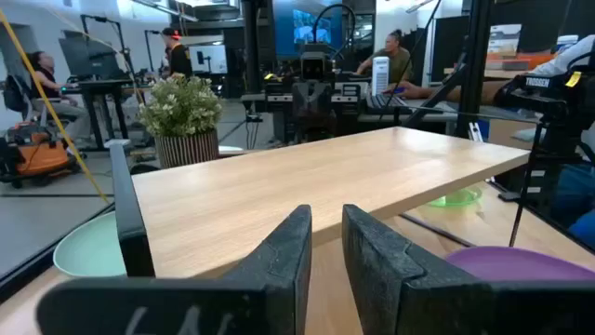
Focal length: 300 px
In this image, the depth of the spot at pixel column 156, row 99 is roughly 24 in.
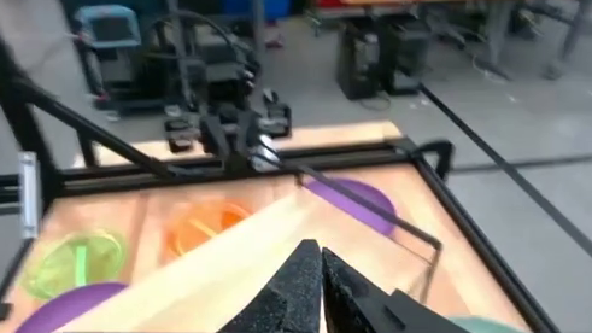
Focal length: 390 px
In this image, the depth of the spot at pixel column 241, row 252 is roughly 17 in.
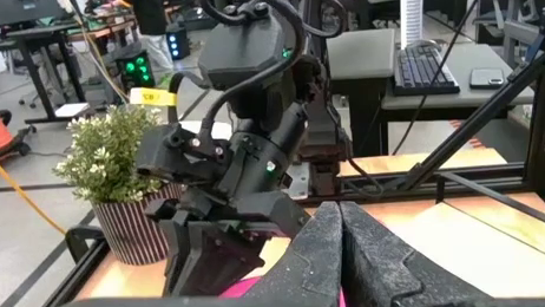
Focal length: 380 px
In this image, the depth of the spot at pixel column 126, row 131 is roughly 21 in.
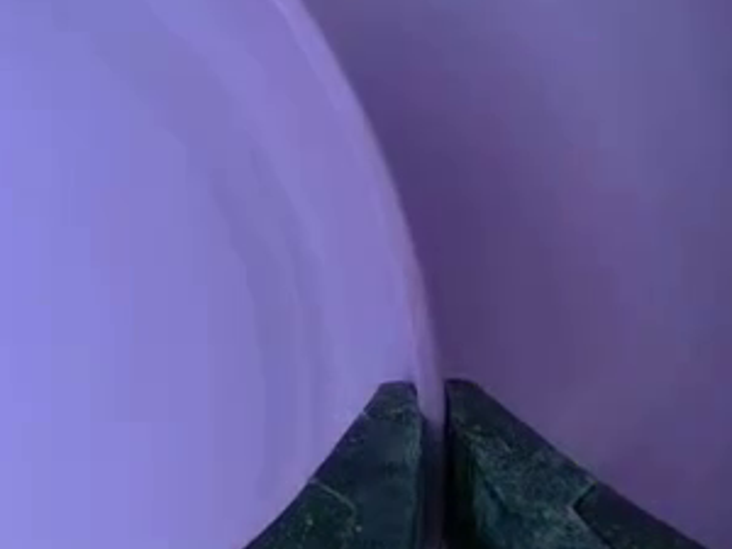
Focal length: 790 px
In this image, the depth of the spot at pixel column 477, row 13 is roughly 6 in.
